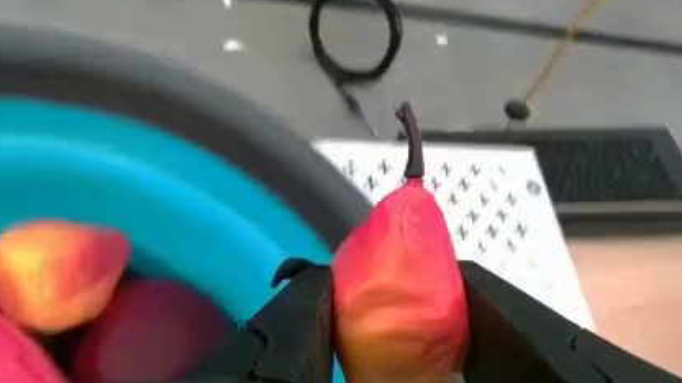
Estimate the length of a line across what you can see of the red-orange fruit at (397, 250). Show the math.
Actual size ≈ 2.2 cm
Edge pixels: (333, 260), (451, 243)
Size in pixels = √((451 - 333)² + (260 - 243)²) = 119 px
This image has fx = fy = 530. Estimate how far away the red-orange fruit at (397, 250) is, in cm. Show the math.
Distance = focal length · actual size / size in pixels = 530 · 2.2 / 119 = 9.8 cm
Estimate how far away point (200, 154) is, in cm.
13.7
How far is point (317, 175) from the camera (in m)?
0.132
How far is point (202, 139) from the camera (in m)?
0.135
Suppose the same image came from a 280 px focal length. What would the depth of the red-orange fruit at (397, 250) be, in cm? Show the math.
Distance = focal length · actual size / size in pixels = 280 · 2.2 / 119 = 5.2 cm
